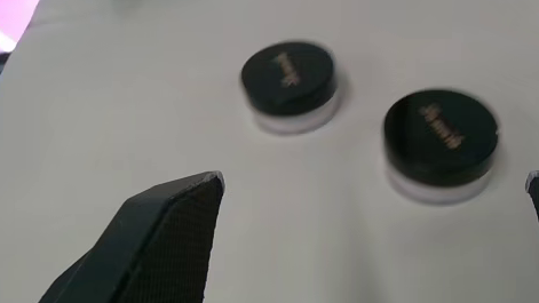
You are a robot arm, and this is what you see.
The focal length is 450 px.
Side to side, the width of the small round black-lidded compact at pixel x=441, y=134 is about 4.8 centimetres.
